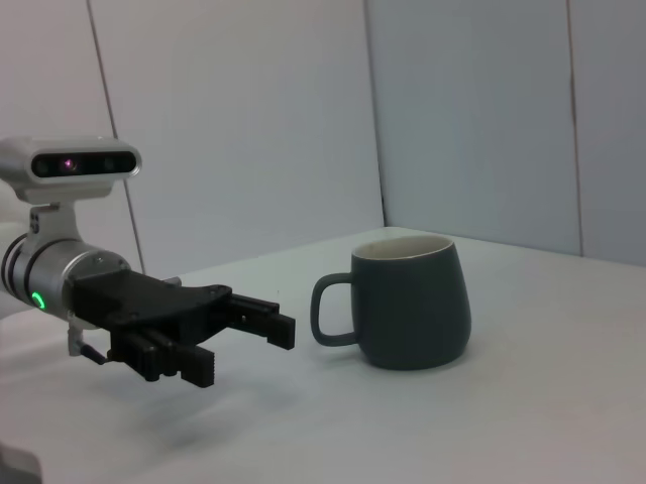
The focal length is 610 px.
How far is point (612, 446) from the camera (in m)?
0.337
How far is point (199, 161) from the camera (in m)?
0.872
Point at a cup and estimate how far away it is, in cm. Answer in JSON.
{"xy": [411, 313], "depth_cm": 45.9}
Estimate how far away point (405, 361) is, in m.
0.464
